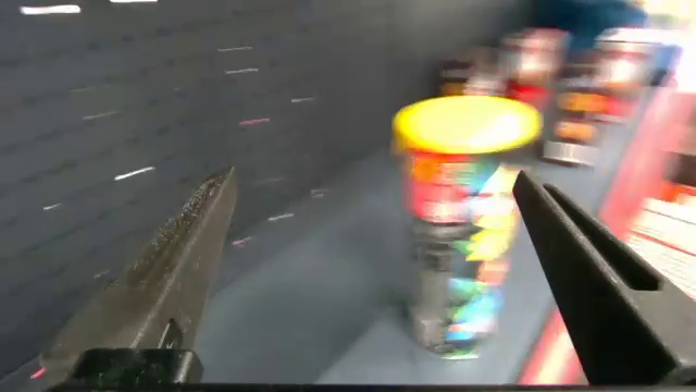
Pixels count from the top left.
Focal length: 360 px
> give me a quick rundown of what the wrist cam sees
Two dark gripper fingers frame a grey surface with a colorful cylindrical container with a yellow lid standing between them. More red, orange and dark containers are blurred in the background, next to a red edge on the right. A dark panel with small bright streaks fills the left side, and the image has motion blur.
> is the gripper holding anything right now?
No, nothing in its grip
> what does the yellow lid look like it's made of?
Plastic, by the look of it
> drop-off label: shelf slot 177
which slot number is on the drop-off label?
Slot 177
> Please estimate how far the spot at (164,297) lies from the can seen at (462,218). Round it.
approximately 20 cm
